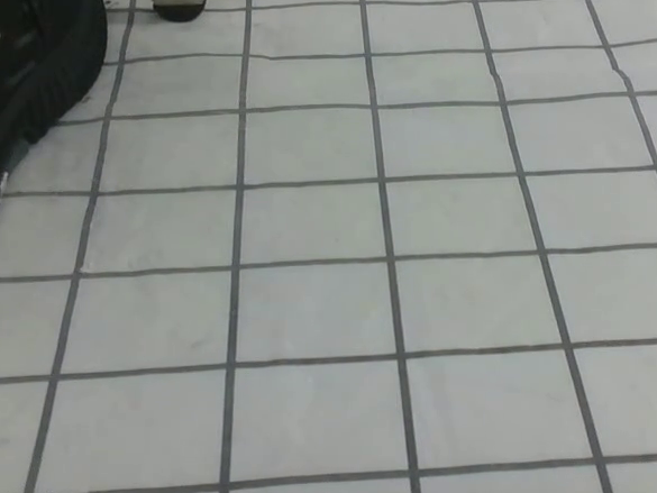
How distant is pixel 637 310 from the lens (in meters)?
0.31

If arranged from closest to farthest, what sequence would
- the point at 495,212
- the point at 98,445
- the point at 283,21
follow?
the point at 98,445
the point at 495,212
the point at 283,21

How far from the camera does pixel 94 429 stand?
283mm

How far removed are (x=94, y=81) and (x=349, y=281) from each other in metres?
0.15

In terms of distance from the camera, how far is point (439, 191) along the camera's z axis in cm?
35.8

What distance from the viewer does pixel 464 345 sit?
30.2cm

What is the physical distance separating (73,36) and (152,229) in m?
0.09

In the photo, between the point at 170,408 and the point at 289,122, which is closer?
the point at 170,408

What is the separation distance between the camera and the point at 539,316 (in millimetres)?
311

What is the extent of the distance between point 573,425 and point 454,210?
9.7 centimetres

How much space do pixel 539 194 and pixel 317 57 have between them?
0.397 feet

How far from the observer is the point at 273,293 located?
12.63 inches

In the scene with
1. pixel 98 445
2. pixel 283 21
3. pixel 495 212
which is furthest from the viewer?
pixel 283 21

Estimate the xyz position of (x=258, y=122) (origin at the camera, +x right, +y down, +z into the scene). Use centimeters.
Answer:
(-2.6, -4.7, 38.9)

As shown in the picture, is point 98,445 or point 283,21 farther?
point 283,21

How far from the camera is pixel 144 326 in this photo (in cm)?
31.1

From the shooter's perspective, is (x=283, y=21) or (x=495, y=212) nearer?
(x=495, y=212)

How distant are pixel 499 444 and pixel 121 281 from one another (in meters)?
0.13

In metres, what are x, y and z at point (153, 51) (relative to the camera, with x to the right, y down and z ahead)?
(-0.072, -0.081, 0.428)

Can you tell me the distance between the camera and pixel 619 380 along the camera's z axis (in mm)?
292

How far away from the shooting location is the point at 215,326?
311 mm

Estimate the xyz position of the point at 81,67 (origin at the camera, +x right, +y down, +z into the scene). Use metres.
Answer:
(-0.093, -0.068, 0.393)
